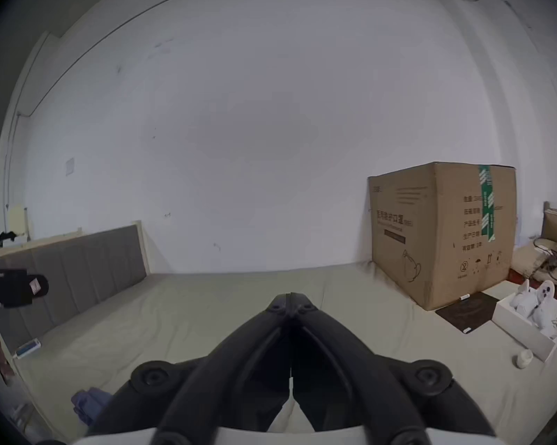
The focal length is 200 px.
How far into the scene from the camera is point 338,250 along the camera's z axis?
3.670 feet

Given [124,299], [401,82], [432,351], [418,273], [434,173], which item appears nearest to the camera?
[432,351]

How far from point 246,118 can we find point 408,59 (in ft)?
4.162

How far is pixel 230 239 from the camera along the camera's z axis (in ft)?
3.787

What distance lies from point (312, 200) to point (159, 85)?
140.9 cm

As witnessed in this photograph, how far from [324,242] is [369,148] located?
2.044ft

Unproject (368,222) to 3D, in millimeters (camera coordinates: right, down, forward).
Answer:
(528, 2, 1087)

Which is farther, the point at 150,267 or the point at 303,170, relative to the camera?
the point at 150,267

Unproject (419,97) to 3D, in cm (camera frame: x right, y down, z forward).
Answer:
(94.9, -84.5, 93.3)

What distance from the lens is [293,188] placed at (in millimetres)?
1094

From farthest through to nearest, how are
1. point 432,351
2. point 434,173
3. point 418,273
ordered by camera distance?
point 418,273
point 434,173
point 432,351

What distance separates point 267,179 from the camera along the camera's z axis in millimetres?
1098

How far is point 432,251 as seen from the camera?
504 mm

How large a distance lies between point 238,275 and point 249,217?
341 millimetres

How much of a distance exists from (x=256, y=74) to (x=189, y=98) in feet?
1.547

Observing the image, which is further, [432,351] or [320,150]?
[320,150]

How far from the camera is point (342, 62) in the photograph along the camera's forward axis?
95.6 cm

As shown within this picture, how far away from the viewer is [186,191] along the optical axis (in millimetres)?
1139

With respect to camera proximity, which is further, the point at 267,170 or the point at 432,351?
the point at 267,170

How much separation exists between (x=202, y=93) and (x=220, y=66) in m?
0.232

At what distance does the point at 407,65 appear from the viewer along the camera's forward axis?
0.895 metres

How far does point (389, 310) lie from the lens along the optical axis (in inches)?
22.59

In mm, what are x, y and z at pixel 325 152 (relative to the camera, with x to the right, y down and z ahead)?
(264, -398, 1055)
